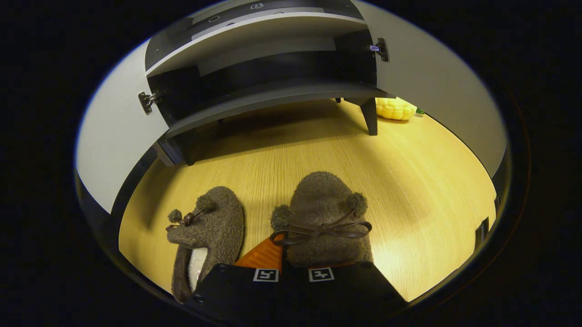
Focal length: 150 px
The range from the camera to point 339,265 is 0.072 m.
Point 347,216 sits 0.115 m from the camera.
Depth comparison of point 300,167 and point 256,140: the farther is point 256,140.
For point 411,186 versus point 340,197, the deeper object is point 411,186.
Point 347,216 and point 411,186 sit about 0.176 m from each other.
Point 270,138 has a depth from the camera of 0.352 m.
